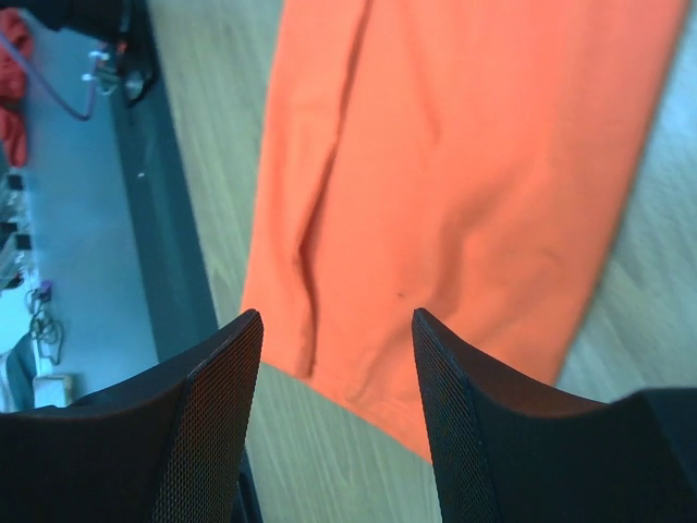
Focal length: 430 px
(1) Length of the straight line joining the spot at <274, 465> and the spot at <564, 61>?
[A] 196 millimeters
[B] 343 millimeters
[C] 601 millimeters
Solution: B
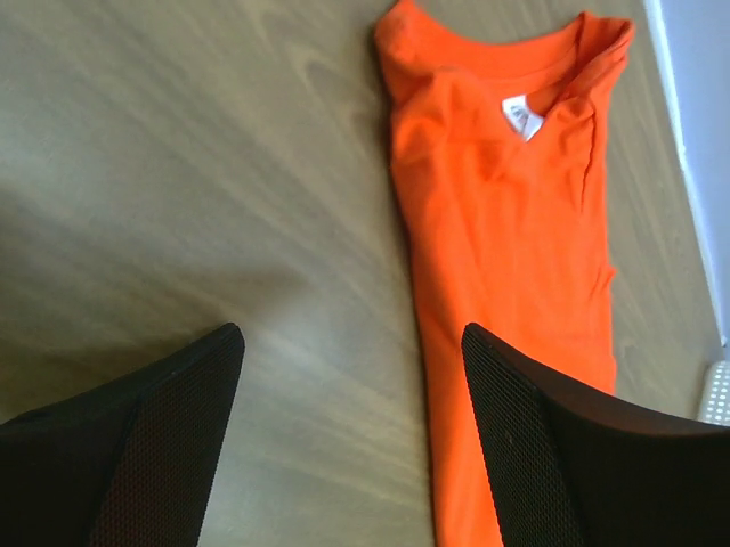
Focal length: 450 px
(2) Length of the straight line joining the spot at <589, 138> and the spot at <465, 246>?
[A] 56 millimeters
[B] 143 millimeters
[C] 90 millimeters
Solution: B
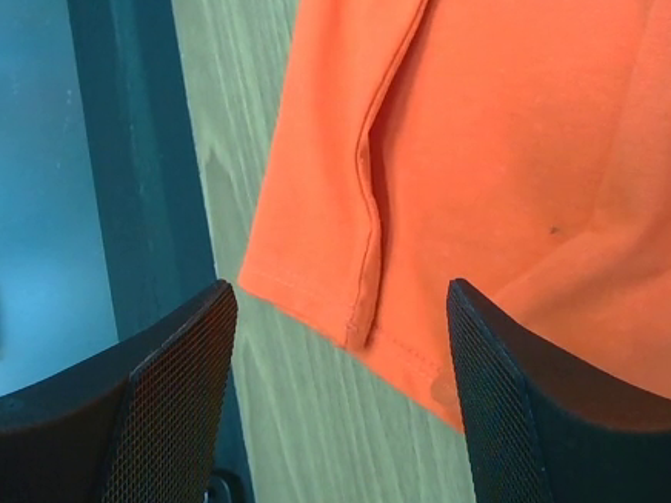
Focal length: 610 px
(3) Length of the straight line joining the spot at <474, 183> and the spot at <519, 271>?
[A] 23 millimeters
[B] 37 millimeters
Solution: B
